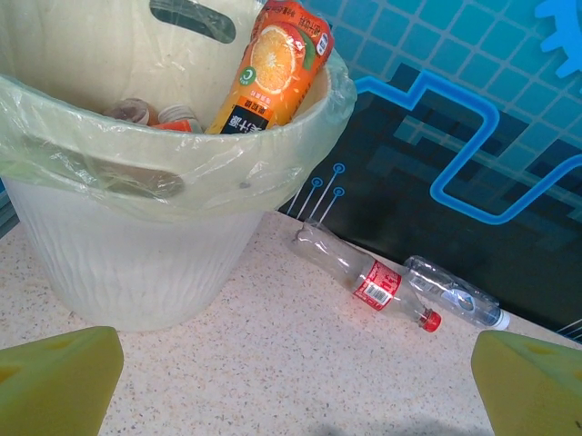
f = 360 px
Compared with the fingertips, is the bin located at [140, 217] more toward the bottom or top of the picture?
top
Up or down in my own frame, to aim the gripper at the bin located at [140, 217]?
down
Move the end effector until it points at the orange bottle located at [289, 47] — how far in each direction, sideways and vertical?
0.006 m to the left and 0.066 m up
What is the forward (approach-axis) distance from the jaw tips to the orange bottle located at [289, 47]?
about 0.220 m
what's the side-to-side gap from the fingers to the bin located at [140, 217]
0.102 m to the left
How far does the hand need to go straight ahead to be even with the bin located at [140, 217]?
about 0.137 m
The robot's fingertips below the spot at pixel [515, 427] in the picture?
no
